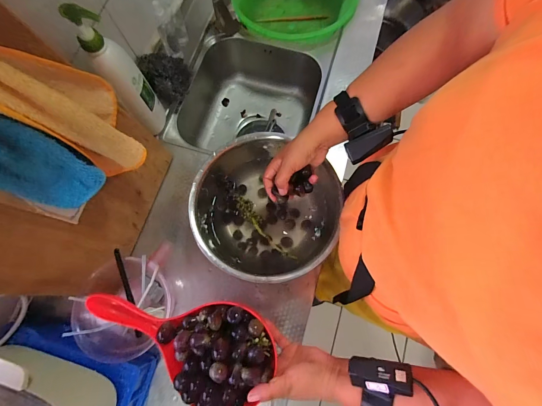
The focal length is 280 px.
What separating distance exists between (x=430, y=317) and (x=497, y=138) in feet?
0.486

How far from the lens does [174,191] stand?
25.24 inches

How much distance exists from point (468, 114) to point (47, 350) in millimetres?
665

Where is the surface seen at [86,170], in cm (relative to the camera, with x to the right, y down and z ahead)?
(-27.1, -4.8, 40.8)

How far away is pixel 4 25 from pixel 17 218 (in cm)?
24.1

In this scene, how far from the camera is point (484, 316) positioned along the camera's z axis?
0.608ft

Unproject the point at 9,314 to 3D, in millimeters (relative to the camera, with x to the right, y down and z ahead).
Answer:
(-463, 197, 493)

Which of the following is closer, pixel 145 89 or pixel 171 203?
pixel 145 89

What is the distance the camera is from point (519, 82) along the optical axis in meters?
0.184

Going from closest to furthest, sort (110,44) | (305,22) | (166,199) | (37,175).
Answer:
1. (37,175)
2. (110,44)
3. (166,199)
4. (305,22)

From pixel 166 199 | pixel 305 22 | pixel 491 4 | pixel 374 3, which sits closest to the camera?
pixel 491 4

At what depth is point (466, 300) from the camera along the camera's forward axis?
0.645 ft

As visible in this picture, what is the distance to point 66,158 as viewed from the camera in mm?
381

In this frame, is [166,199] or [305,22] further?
[305,22]

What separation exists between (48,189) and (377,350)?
1.095 m

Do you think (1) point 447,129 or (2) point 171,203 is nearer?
(1) point 447,129

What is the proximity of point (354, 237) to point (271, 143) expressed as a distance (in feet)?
0.895

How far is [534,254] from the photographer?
6.53 inches

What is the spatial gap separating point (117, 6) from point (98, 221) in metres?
0.455

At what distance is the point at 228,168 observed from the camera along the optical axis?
2.053 ft

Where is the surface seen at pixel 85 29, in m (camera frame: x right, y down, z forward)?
(-0.290, -0.272, 0.434)

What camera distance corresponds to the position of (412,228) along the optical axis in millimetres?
251

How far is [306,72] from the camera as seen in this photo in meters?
0.791
